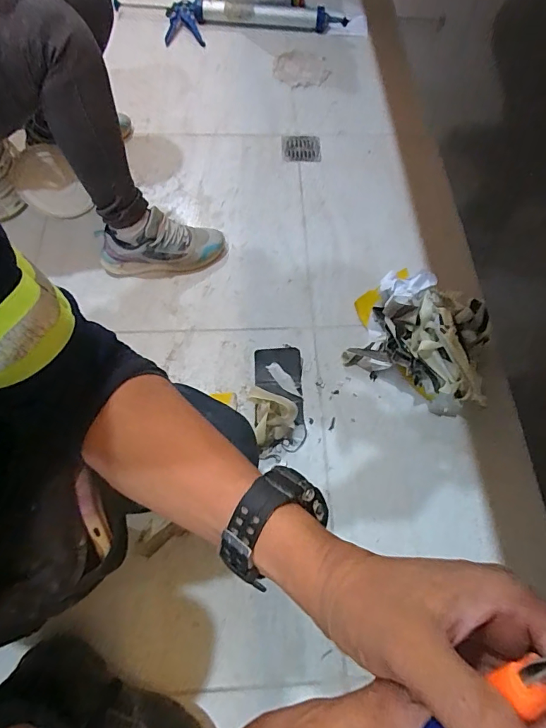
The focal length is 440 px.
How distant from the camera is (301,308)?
955 millimetres

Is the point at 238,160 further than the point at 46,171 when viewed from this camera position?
Yes

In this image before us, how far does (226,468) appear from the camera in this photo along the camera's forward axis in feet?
0.969

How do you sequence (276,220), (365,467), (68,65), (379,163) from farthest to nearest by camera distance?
(379,163), (276,220), (365,467), (68,65)

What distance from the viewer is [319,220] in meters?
1.067

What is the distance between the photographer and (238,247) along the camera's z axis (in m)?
1.017

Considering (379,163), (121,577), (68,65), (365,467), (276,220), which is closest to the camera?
(68,65)

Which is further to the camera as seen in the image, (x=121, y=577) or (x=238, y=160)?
(x=238, y=160)

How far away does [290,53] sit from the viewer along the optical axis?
1318mm

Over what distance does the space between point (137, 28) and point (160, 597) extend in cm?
158.9

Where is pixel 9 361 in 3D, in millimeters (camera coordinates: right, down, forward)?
(-159, -2, 273)

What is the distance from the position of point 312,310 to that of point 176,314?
0.955 ft

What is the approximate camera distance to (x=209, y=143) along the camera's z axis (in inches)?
44.89

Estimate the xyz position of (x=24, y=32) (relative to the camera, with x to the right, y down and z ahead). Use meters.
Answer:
(-0.354, -0.475, 0.618)

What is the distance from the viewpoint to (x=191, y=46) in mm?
1337

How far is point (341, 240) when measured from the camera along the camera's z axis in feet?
3.458

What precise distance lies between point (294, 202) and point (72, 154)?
1.697 ft

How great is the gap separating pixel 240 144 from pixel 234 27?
1.714 ft

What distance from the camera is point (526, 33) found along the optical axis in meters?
0.967

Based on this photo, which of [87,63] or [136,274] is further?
[136,274]

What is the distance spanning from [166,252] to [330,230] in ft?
1.330

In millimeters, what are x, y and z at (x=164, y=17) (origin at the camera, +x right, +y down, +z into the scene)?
(-337, -1089, 1341)

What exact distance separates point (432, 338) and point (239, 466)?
1.905ft
